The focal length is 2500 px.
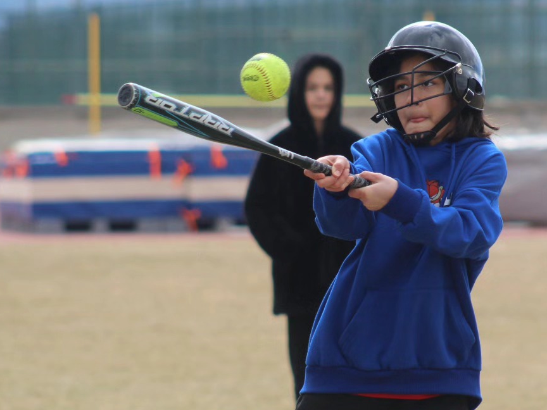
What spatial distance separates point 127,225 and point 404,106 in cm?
3235

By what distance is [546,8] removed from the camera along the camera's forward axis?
64.4 metres

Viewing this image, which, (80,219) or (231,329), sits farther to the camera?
(80,219)

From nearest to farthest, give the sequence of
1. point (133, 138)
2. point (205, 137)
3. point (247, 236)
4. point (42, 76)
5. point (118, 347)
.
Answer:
point (205, 137)
point (118, 347)
point (247, 236)
point (133, 138)
point (42, 76)

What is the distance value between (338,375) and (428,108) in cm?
80

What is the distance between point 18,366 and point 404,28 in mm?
11155

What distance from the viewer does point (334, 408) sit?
22.2ft

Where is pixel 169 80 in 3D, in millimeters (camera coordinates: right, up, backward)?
(-2576, 3112, -62421)

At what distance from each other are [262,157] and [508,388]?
5.45 m

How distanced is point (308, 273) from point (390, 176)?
14.2 feet

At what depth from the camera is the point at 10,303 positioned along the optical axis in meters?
24.1

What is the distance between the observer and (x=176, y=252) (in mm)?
31873

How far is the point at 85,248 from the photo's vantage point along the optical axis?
32807mm

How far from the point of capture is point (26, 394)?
16292 millimetres

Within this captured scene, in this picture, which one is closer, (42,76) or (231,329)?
(231,329)

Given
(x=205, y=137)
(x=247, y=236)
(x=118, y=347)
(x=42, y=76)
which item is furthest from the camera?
(x=42, y=76)

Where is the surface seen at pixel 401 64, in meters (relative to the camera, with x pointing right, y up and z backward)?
(0.36, 0.40, -7.11)

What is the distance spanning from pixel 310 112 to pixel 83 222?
26.6 metres

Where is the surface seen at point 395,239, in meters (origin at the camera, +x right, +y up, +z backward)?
(0.33, -0.09, -6.82)

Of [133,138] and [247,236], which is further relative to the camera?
[133,138]

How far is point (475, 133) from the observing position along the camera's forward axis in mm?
7183

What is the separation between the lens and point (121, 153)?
3757 cm

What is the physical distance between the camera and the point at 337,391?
6.79 metres
